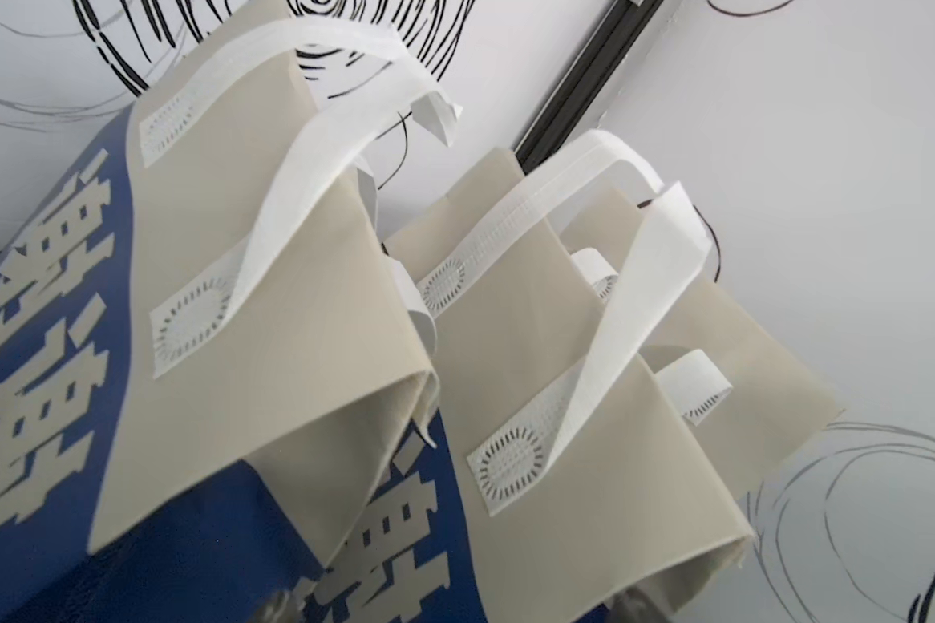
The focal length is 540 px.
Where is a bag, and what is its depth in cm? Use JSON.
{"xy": [58, 547], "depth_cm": 12.2}
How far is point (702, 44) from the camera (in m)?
0.54
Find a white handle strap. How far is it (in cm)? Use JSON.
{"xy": [597, 149], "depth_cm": 22.6}
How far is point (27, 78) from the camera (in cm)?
35.4
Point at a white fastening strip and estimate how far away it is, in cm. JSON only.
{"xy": [694, 383], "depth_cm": 29.9}
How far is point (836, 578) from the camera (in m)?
0.46
